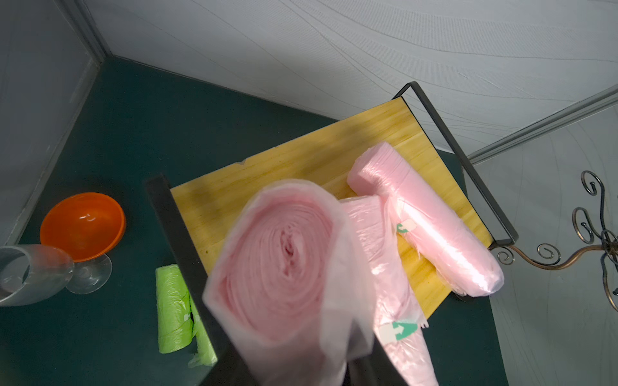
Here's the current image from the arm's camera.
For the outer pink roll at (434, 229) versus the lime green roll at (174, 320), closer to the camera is the outer pink roll.
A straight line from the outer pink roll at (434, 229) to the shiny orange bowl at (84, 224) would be 55.9 centimetres long.
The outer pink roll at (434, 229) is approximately 4.5 centimetres in width.
